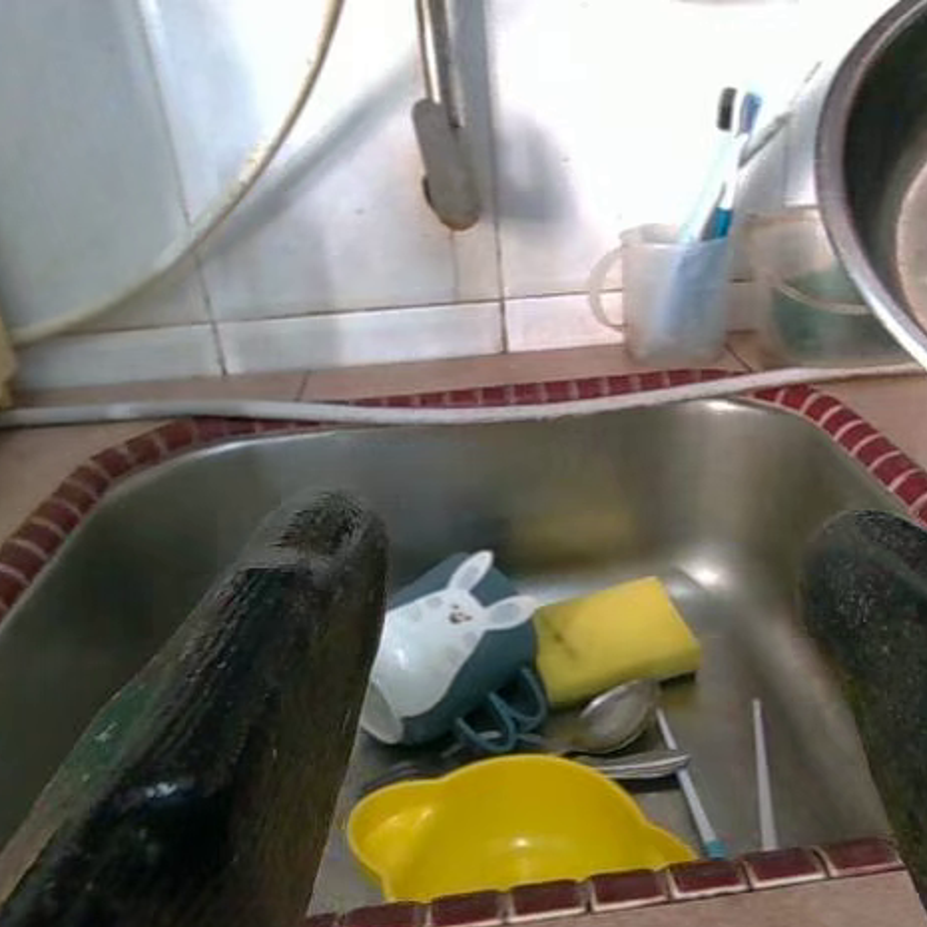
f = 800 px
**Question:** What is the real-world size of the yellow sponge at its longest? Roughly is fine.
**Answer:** 4 inches

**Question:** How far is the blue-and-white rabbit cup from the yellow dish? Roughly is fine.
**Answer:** 4 inches

